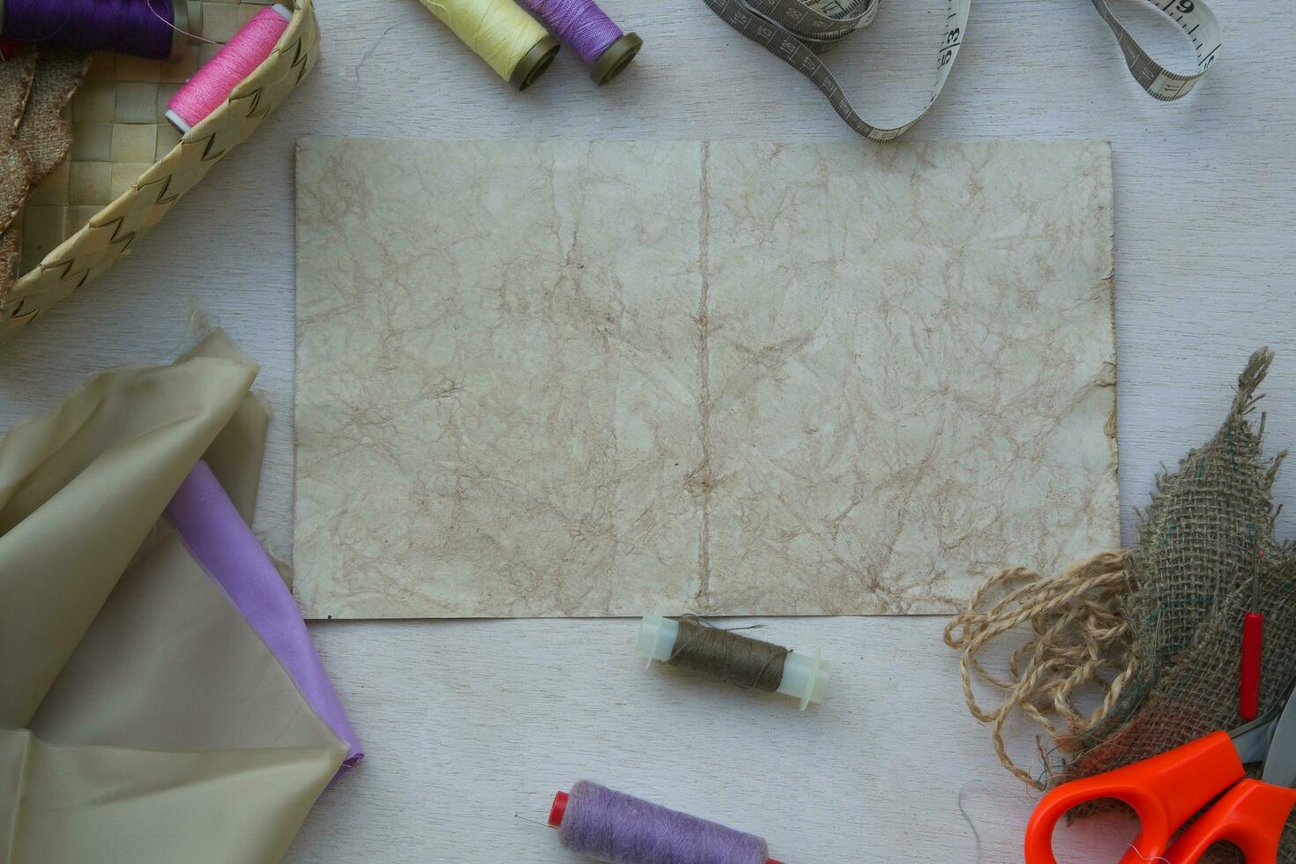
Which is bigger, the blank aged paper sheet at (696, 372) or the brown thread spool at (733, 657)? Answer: The blank aged paper sheet
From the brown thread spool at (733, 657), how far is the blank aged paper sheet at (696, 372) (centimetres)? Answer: Around 9.6 cm
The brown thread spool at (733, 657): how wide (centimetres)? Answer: Around 1.6 cm
